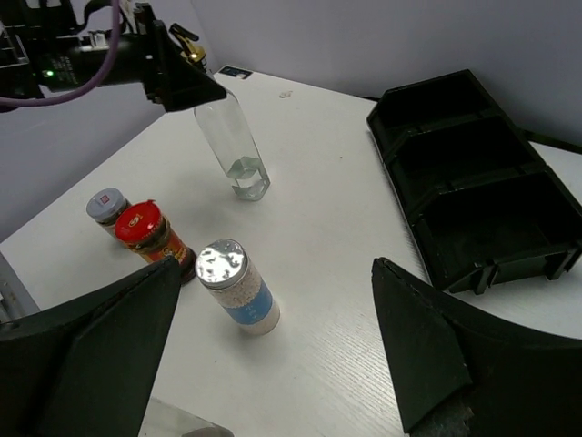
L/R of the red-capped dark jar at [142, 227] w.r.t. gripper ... left
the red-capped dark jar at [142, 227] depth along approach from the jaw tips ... 21 cm
